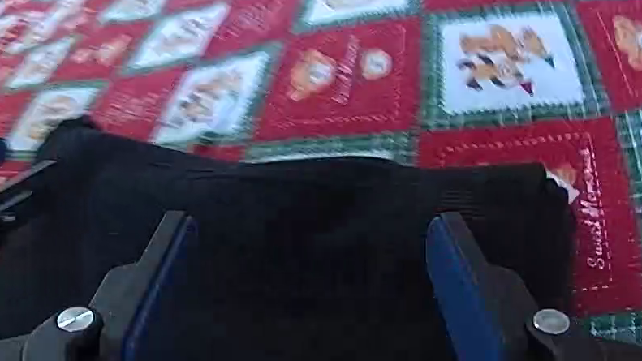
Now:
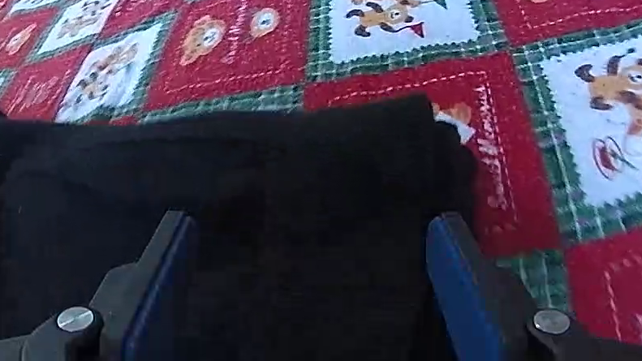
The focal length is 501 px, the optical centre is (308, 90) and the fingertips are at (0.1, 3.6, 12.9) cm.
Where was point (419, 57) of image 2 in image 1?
[528, 115]
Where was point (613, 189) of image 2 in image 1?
out of view
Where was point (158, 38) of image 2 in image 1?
[265, 69]
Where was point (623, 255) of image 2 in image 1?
out of view
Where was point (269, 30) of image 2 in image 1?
[382, 73]
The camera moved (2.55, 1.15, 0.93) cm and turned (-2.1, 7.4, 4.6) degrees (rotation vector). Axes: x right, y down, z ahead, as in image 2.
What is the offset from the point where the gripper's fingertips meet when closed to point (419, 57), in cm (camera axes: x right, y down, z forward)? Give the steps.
Same point in image 1: (528, 115)
Lens distortion: too large to triangulate
Depth by eye ≈ 22.6 cm
Right of the camera = (x − centre x) × depth ÷ focal length = (419 − 308) × 22.6 ÷ 501 = 5.0 cm
Down from the camera = (y − centre y) × depth ÷ focal length = (57 − 90) × 22.6 ÷ 501 = -1.5 cm
From the fingertips = (right, down, depth) − fingertips = (5.0, -1.5, 22.6) − (0.1, 3.6, 12.9) = (4.9, -5.1, 9.7) cm
Between the fingers? no
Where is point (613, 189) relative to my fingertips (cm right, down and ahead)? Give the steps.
Same point in image 1: out of view, so can't triangulate
Depth by eye ≈ 14.4 cm
Right of the camera ≈ 10.3 cm
Down from the camera ≈ 3.3 cm
From the fingertips = (right, down, depth) − fingertips = (10.3, 3.3, 14.4) − (0.1, 3.6, 12.9) = (10.2, -0.3, 1.5) cm
Between the fingers? no
